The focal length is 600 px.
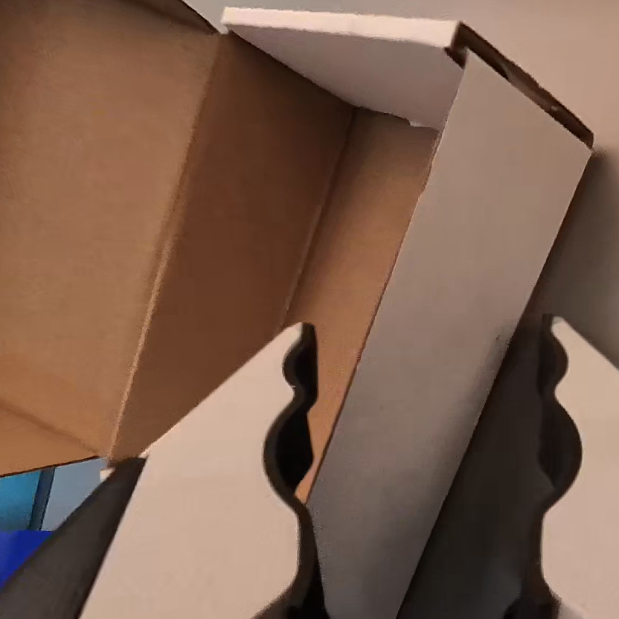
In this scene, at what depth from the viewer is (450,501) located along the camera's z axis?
0.16m

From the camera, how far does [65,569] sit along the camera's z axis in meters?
0.08

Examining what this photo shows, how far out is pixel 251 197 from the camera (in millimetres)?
216

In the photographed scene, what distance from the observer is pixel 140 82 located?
20.9cm

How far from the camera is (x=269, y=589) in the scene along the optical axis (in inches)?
2.78

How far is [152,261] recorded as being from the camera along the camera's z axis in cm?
21.1

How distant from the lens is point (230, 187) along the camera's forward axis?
0.21 metres

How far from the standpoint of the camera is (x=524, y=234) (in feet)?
0.46
